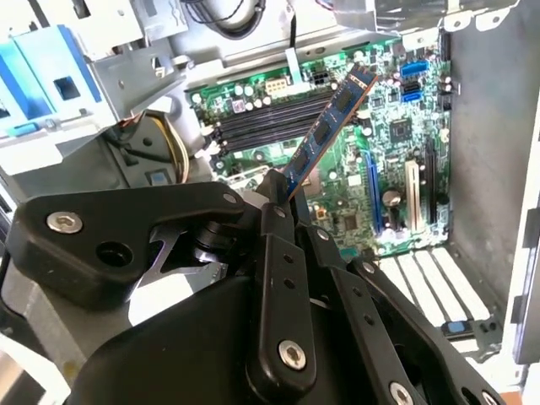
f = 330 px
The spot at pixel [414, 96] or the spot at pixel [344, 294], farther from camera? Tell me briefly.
Looks like the spot at pixel [414, 96].
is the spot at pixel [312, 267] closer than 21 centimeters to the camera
yes
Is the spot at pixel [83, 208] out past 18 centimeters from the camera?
no
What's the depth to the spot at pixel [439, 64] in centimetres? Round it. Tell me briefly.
Maybe 30 centimeters.
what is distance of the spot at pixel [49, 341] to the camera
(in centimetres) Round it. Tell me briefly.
Depth: 6 centimeters.
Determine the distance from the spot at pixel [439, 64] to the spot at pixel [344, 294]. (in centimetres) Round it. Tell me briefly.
I'd say 30 centimeters.
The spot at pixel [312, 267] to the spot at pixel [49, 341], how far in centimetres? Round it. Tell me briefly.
Roughly 7 centimeters.
